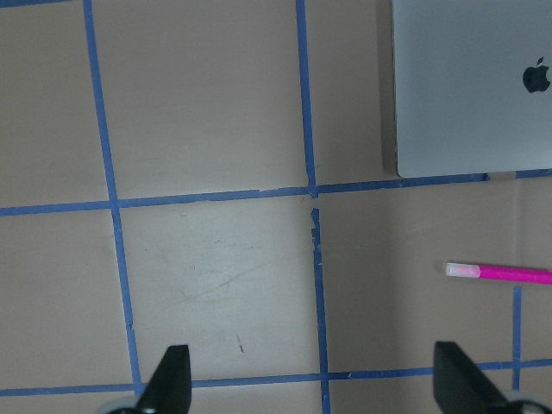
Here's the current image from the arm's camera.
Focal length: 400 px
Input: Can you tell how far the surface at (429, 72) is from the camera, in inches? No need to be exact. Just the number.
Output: 18
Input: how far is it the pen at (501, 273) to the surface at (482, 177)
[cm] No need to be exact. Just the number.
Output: 12
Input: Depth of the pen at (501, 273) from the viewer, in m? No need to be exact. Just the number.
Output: 0.48
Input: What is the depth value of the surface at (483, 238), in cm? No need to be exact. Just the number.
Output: 48
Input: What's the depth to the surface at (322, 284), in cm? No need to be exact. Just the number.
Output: 49
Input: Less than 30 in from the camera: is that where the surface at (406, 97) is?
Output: yes
